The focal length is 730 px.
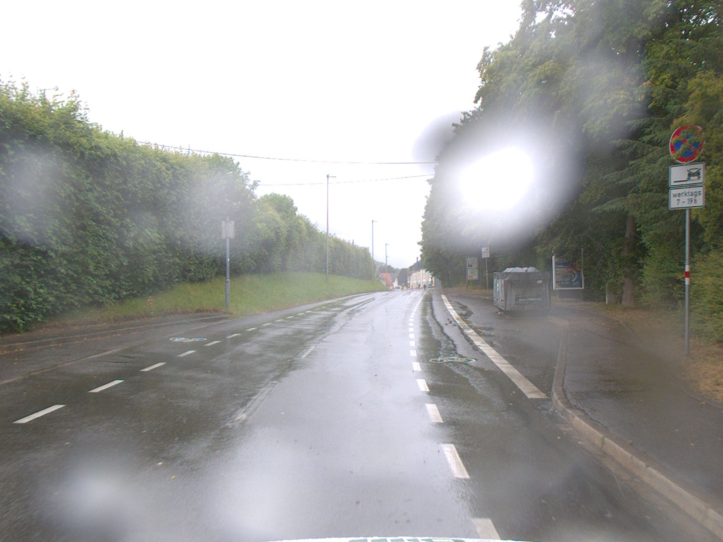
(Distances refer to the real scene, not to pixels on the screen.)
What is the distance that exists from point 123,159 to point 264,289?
1470 centimetres

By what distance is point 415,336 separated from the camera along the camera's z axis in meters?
17.3

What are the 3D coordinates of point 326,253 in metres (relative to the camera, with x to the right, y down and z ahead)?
(-3.04, -1.47, 62.72)

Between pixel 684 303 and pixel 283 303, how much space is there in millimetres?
19910

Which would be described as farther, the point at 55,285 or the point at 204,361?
the point at 204,361

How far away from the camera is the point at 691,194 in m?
11.5

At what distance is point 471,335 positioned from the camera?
18.0 metres

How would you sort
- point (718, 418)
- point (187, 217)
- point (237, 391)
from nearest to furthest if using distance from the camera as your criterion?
point (718, 418)
point (187, 217)
point (237, 391)

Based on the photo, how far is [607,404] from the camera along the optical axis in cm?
795

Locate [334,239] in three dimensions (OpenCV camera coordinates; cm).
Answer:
(-259, -290, 6963)

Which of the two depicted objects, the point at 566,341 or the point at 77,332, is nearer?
the point at 566,341

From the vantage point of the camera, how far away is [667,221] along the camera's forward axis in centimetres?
1502

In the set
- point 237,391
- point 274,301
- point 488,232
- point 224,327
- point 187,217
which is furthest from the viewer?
point 488,232

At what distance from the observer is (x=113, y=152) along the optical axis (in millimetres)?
18700

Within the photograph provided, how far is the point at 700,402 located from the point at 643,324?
10.5 meters

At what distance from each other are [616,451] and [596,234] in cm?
1986

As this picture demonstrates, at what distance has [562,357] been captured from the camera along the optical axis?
12400mm

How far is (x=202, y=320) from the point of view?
2189 cm

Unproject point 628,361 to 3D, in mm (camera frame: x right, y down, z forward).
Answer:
(4257, 1376, 11643)

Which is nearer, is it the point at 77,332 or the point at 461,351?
the point at 461,351

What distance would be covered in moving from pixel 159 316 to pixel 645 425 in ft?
55.5

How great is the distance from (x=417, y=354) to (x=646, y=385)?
17.1ft

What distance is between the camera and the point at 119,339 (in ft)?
52.2
